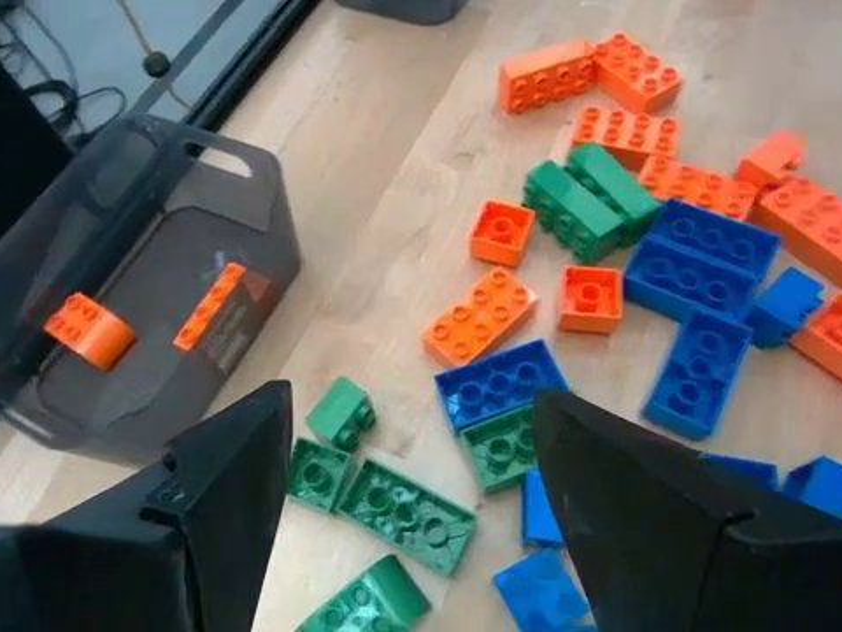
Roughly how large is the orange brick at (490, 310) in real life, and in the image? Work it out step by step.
Actual size ≈ 6.7 cm
Edge pixels: (436, 359), (521, 283)
Size in pixels = sqrt((521 - 436)^2 + (359 - 283)^2) = 114 px
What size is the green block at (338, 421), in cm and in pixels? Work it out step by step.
Actual size ≈ 3.3 cm
Edge pixels: (325, 440), (362, 391)
Size in pixels = sqrt((362 - 325)^2 + (440 - 391)^2) = 61 px
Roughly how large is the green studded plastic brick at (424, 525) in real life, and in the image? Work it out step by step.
Actual size ≈ 6.7 cm
Edge pixels: (351, 484), (466, 548)
Size in pixels = sqrt((466 - 351)^2 + (548 - 484)^2) = 132 px
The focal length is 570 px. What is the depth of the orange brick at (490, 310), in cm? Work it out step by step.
Depth = focal length * actual size / size in pixels = 570 * 6.7 / 114 = 33.5 cm
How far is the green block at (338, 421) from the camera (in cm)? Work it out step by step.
Depth = focal length * actual size / size in pixels = 570 * 3.3 / 61 = 30.8 cm
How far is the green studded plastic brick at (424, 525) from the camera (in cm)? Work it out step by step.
Depth = focal length * actual size / size in pixels = 570 * 6.7 / 132 = 28.9 cm
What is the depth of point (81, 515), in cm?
6.2
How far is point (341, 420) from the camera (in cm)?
30.5
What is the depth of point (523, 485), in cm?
28.9
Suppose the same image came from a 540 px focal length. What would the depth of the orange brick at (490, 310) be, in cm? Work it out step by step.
Depth = focal length * actual size / size in pixels = 540 * 6.7 / 114 = 31.7 cm
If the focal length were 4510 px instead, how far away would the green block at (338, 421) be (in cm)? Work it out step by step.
Depth = focal length * actual size / size in pixels = 4510 * 3.3 / 61 = 244.0 cm
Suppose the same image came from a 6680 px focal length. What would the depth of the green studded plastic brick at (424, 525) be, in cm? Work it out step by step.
Depth = focal length * actual size / size in pixels = 6680 * 6.7 / 132 = 339.1 cm
